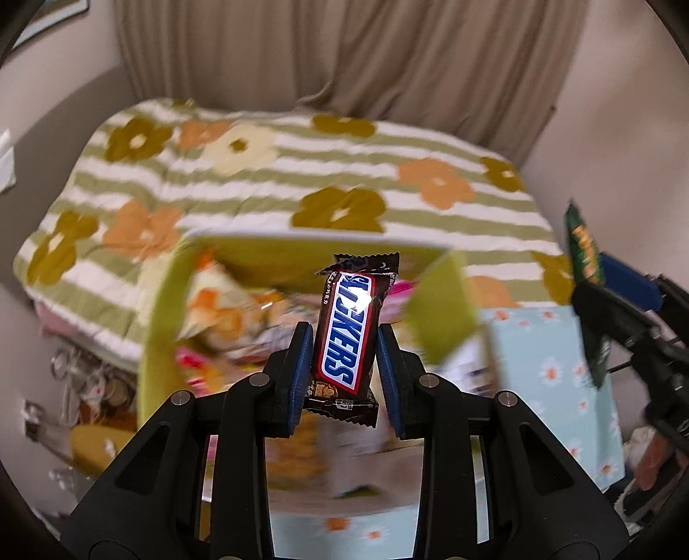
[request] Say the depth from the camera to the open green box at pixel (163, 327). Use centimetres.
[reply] approx. 21 centimetres
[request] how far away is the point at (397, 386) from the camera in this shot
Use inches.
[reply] approx. 3 inches
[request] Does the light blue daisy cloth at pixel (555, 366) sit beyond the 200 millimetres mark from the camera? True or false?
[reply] true
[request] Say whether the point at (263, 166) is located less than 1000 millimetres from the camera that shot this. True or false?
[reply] true
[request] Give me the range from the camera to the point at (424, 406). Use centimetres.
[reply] approx. 7 centimetres
